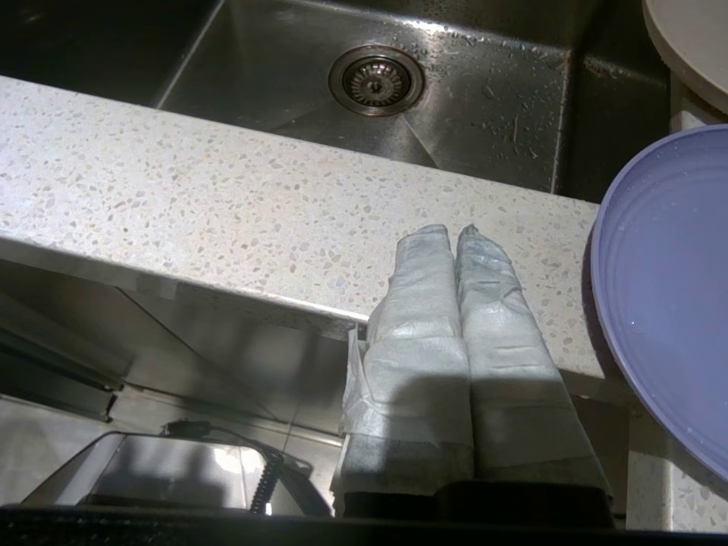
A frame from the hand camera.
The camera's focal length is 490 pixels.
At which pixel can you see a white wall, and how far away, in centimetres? I can't answer that: there isn't a white wall in the photo.
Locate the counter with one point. column 144, row 189
